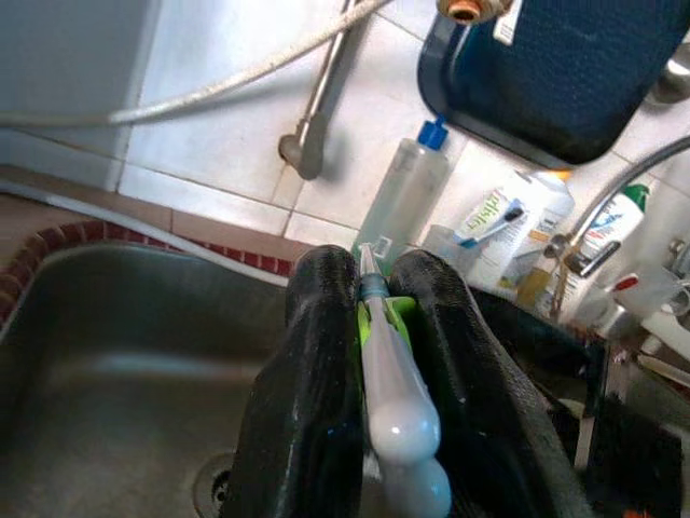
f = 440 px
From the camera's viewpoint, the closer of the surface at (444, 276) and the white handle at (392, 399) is the white handle at (392, 399).
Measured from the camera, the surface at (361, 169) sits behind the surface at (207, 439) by 12.2 cm.
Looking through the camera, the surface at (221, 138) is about 46.6 cm away.
